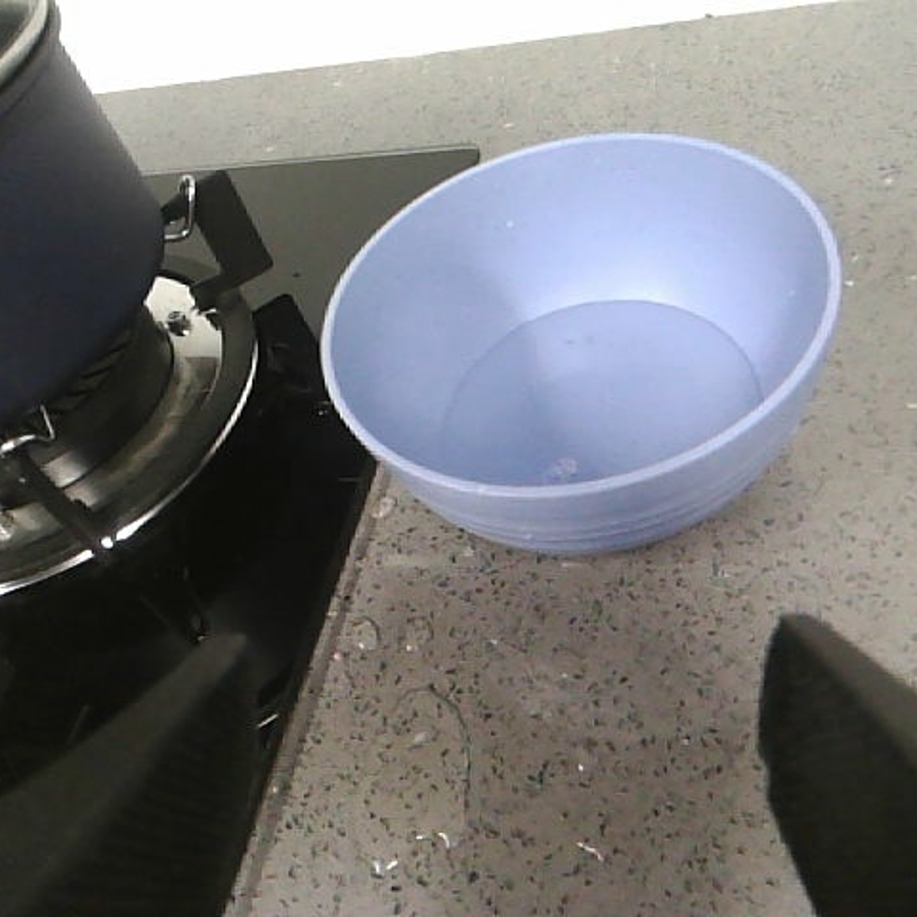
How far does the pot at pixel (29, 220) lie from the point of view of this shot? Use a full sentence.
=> The distance from the camera to the pot at pixel (29, 220) is 0.271 meters.
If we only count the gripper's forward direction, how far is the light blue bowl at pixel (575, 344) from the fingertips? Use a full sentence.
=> The along-axis distance from the fingertips to the light blue bowl at pixel (575, 344) works out to 0.216 meters.
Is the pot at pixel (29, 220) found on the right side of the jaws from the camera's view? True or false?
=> false
